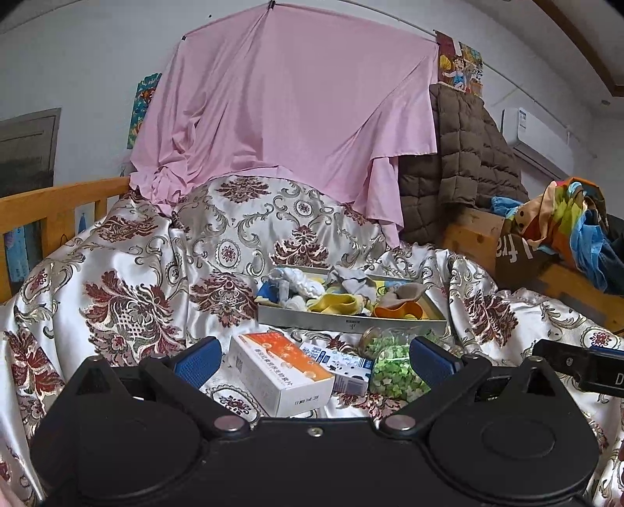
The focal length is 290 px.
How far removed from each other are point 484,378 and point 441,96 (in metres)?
1.169

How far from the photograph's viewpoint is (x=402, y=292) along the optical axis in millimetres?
608

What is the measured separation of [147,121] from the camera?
1.003 m

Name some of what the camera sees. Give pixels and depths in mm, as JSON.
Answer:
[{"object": "grey tray", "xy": [351, 322], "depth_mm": 506}, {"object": "patterned bedspread", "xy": [129, 296], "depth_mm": 319}]

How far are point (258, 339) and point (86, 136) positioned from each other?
1446mm

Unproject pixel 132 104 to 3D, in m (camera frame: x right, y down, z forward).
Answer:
(-0.869, -0.782, 1.023)

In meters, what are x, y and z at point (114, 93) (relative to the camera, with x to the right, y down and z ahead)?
(-0.982, -0.854, 0.974)

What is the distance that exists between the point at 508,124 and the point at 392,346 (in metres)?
1.809

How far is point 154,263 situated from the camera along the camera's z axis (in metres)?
0.423

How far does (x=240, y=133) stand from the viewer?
1140 millimetres

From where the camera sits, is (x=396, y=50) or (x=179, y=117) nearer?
(x=179, y=117)

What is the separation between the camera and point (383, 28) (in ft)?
3.671

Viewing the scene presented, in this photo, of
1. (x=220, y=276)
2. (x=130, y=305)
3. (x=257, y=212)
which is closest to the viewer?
(x=130, y=305)

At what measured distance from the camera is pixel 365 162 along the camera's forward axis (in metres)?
1.164

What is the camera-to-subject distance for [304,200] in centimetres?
90.9

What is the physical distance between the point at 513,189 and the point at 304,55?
1.080m

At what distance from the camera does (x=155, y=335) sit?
305mm

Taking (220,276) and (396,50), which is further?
(396,50)
